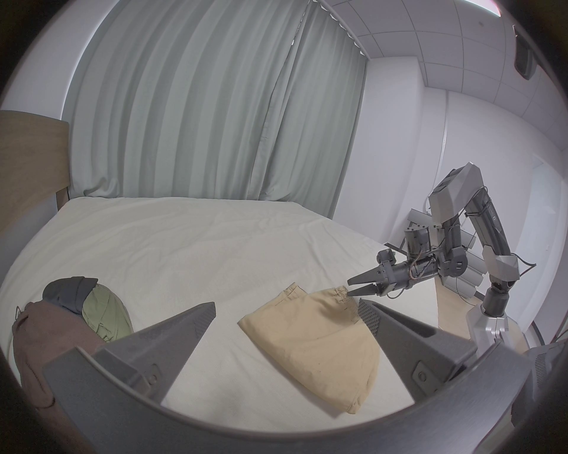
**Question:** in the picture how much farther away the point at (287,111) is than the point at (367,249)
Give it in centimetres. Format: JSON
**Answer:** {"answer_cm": 36.3}

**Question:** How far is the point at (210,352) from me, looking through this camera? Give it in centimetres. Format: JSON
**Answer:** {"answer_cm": 20.2}

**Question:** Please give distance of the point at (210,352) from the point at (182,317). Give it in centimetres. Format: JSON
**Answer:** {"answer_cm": 23.3}

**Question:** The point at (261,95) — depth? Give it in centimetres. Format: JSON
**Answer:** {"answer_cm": 100.4}

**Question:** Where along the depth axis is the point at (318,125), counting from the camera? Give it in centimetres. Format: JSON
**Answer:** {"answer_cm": 144.7}

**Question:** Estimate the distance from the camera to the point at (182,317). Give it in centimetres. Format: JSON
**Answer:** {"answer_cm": 6.2}

